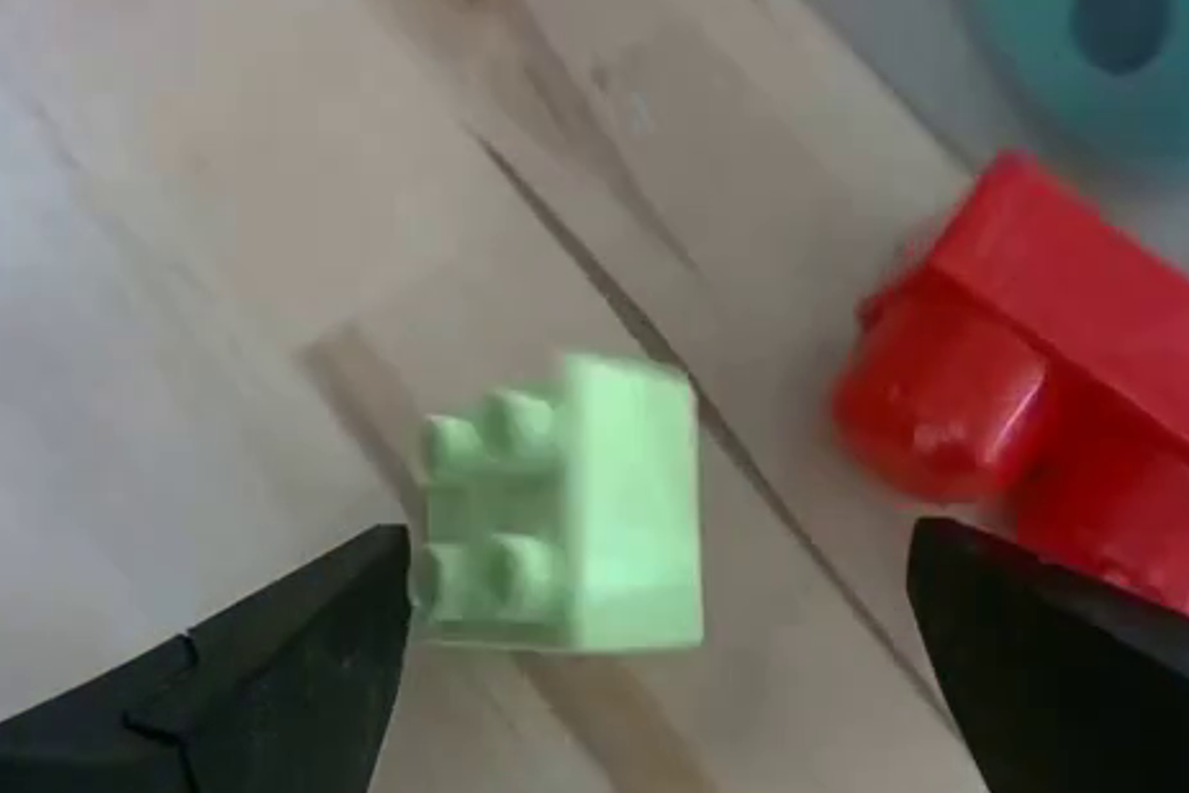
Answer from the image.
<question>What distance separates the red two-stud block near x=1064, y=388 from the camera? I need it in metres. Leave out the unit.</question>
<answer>0.107</answer>
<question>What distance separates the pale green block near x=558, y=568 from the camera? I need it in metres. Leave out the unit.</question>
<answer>0.093</answer>
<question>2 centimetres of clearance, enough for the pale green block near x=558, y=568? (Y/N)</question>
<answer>N</answer>
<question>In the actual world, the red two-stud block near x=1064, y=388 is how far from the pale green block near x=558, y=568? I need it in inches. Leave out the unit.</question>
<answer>2.7</answer>
